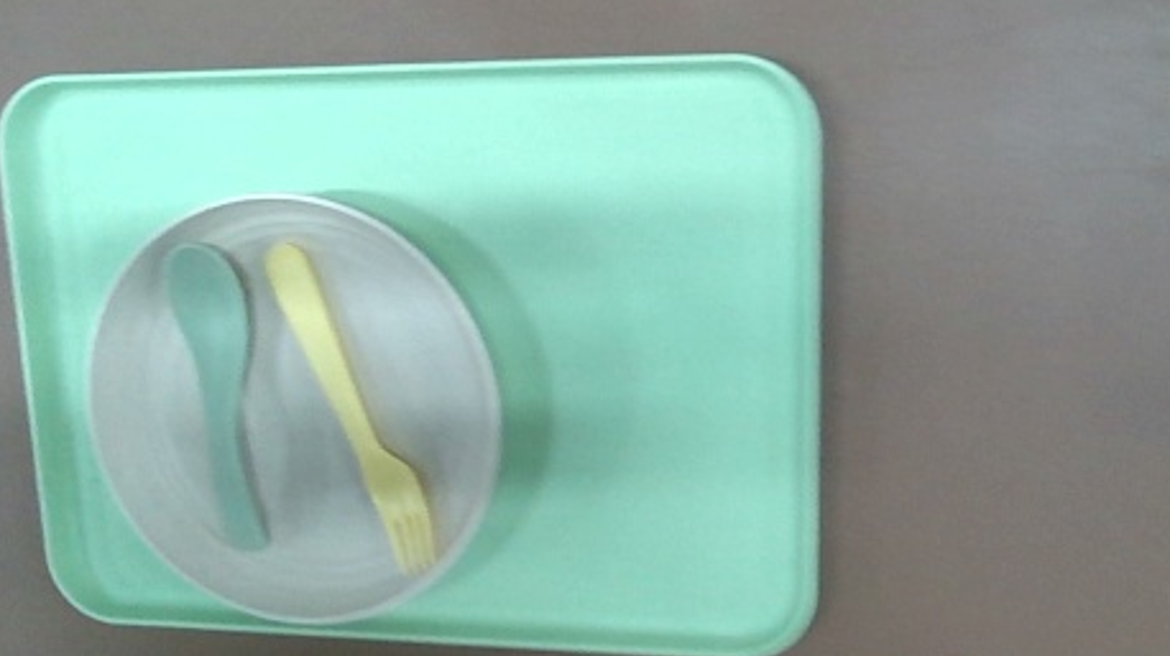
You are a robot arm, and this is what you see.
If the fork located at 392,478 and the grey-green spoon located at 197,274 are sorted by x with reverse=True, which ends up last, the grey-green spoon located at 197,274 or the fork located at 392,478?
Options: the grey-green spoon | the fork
the grey-green spoon
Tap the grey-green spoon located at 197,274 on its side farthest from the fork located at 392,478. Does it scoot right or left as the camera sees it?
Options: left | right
right
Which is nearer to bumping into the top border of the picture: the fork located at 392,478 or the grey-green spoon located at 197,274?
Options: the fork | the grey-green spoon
the grey-green spoon
